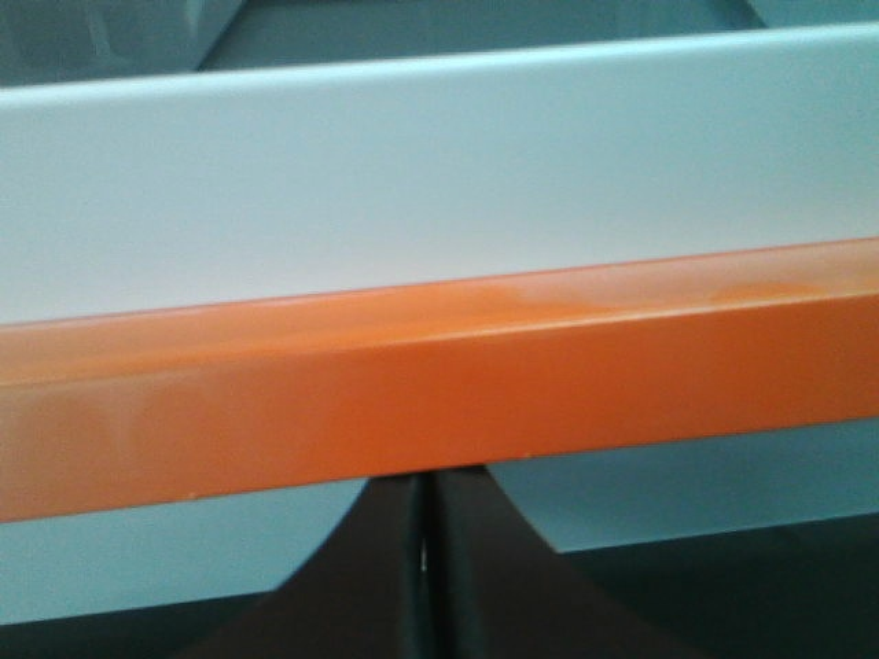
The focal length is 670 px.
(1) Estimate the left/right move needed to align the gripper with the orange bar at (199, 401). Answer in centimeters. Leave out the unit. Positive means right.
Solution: -3.2
